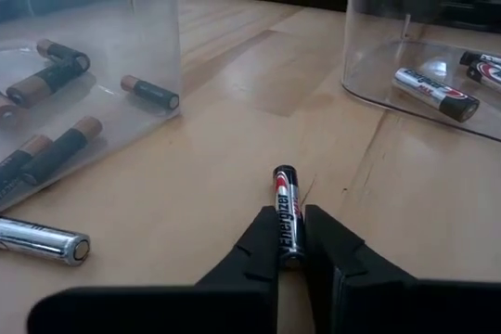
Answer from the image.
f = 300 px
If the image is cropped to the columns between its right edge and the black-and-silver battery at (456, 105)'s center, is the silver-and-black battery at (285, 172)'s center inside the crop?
No
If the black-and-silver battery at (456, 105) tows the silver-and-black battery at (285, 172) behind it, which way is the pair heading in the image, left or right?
Right
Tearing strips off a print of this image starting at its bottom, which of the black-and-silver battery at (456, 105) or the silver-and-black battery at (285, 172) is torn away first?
The silver-and-black battery
